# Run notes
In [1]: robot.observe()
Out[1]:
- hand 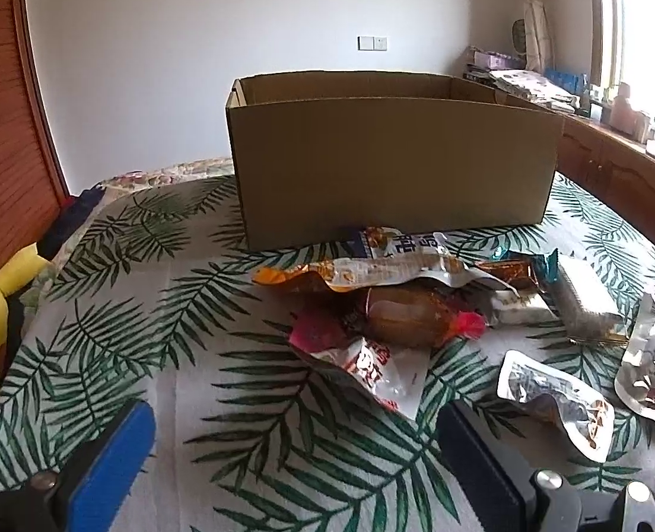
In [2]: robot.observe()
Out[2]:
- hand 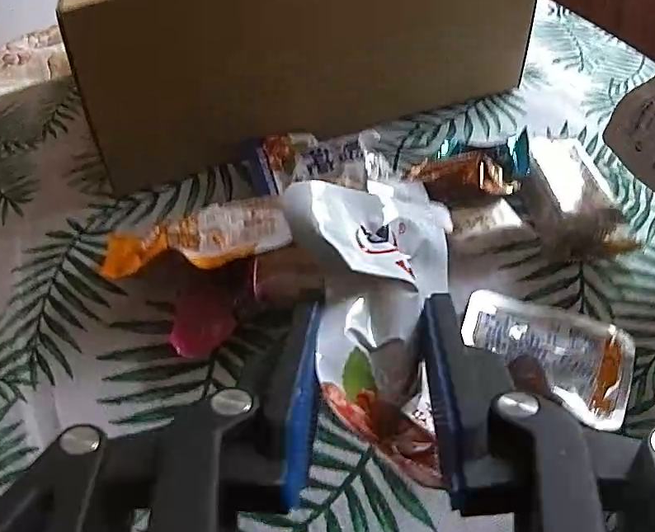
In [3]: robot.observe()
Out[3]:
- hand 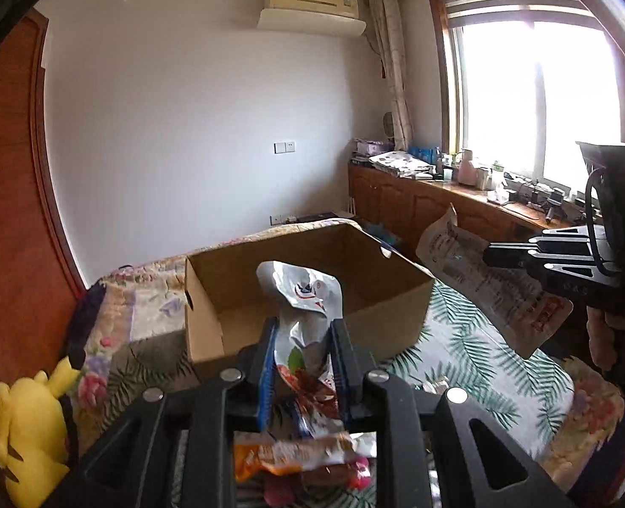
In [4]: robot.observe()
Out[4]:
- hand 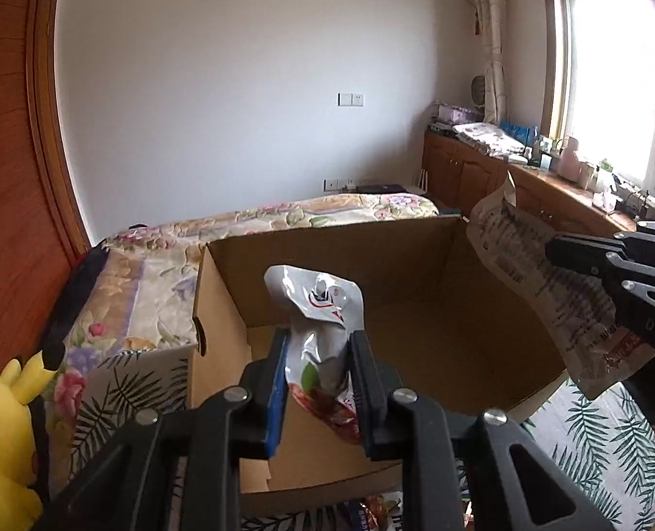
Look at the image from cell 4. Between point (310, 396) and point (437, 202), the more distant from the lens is point (437, 202).
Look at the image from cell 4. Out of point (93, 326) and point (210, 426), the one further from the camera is point (93, 326).
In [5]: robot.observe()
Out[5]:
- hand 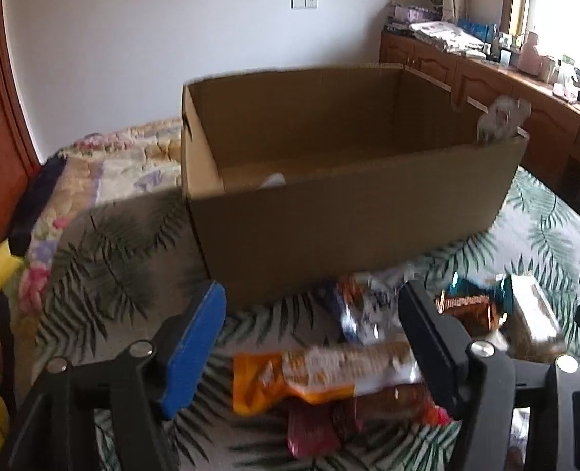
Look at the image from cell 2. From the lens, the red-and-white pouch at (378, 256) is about 12.0cm away.
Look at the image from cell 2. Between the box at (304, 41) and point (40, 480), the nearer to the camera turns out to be point (40, 480).
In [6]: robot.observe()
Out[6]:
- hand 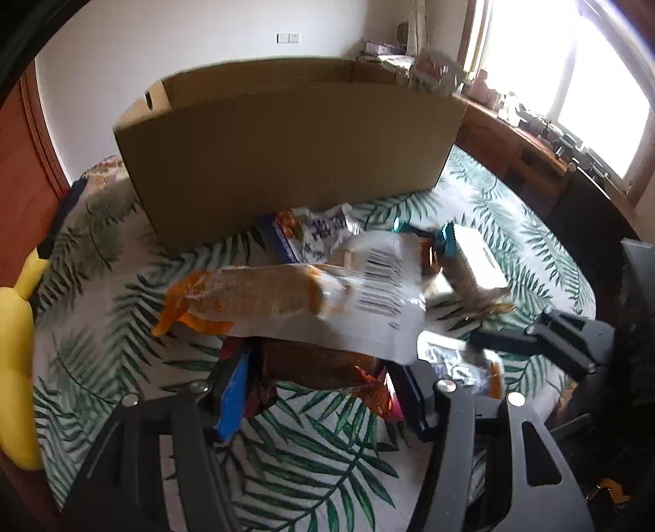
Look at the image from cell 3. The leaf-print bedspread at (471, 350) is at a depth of 34.6cm.
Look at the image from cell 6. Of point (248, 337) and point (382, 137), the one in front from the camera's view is point (248, 337).
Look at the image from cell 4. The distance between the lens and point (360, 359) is 9.6cm.
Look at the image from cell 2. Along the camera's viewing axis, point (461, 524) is 16.9cm out.
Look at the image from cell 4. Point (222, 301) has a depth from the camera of 28.4cm.
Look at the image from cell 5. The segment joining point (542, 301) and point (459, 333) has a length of 22.7cm.
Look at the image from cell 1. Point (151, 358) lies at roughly 20.6cm from the camera.
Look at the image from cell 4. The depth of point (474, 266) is 33.1cm.
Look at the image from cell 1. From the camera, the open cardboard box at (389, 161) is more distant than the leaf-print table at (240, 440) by 11.3cm.
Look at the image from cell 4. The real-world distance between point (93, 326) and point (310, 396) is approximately 73.4cm.
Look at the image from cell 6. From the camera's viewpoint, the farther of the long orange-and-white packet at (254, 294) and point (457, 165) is point (457, 165).
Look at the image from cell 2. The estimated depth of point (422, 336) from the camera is 11.1cm.
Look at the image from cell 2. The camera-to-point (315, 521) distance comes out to 17.6cm.
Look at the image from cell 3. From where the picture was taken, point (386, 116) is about 216.5cm away.
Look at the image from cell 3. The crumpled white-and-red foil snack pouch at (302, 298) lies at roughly 12.4cm from the camera.
